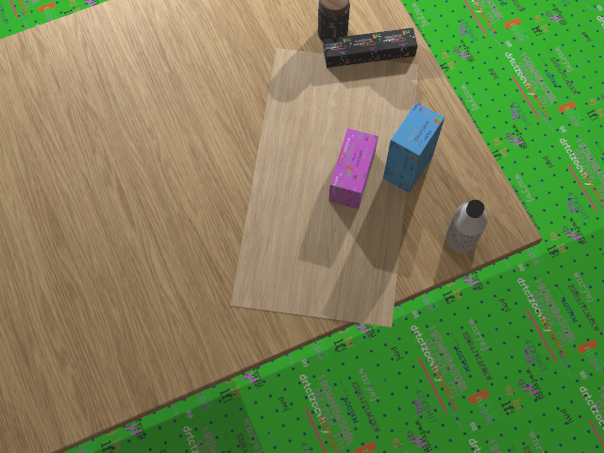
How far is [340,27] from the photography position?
1723 mm

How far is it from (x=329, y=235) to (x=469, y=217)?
27.4 centimetres

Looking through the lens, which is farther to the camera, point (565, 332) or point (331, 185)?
point (565, 332)

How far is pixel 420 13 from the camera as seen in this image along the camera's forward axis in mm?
2770

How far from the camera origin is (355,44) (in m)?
1.73

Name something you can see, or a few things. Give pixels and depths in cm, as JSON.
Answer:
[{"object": "bottle", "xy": [466, 226], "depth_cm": 150.5}]

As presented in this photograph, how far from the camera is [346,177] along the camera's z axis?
1.58m

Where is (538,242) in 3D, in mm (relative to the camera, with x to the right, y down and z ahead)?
(452, 30, 1625)

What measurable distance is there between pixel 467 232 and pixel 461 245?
0.07m

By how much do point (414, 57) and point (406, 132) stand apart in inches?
12.34

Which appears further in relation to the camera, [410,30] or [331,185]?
[410,30]

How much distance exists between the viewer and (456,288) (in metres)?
2.42

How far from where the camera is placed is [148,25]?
180.0cm

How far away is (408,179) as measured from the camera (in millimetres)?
1605

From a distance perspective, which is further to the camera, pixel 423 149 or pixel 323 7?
pixel 323 7

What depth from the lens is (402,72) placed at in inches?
69.07

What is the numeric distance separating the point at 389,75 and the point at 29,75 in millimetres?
742

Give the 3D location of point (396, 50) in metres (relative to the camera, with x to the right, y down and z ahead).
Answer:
(0.194, -0.360, 1.737)
